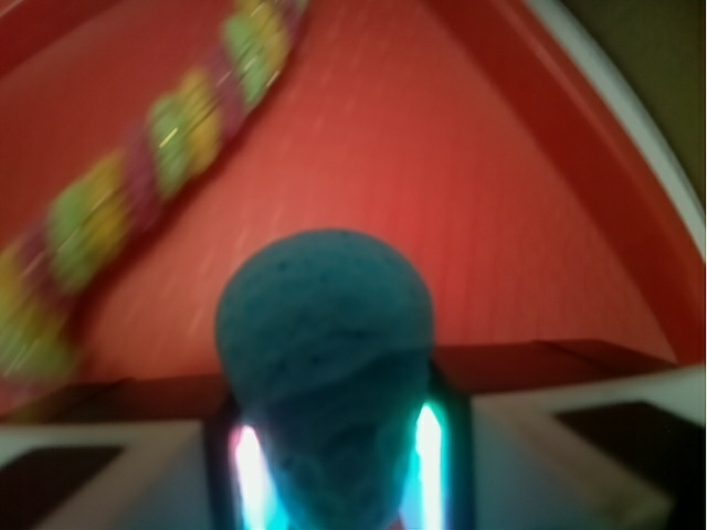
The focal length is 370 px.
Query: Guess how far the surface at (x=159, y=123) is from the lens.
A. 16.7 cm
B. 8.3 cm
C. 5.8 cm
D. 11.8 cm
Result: B
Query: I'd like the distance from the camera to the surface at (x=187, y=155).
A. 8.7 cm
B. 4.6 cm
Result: A
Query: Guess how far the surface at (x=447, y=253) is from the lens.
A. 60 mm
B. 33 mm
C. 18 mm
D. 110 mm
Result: D
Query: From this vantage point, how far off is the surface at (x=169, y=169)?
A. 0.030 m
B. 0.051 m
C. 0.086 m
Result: C
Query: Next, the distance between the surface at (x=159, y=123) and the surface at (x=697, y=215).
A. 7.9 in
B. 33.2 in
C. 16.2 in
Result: A
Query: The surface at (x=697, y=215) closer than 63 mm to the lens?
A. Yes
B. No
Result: B
